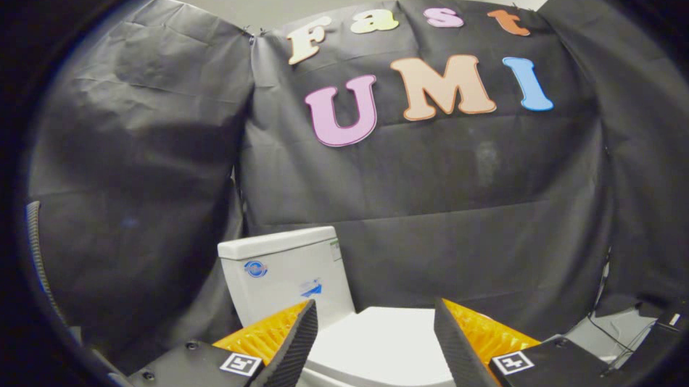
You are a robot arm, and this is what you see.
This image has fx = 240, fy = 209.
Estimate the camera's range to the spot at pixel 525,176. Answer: 64.4 cm
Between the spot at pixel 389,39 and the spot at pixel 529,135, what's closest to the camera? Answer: the spot at pixel 529,135
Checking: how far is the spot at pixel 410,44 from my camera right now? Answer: 76.5 cm
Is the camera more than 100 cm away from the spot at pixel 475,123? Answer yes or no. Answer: no
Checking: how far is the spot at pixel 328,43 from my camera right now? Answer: 89.4 cm
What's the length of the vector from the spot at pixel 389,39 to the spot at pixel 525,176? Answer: 83.5 cm
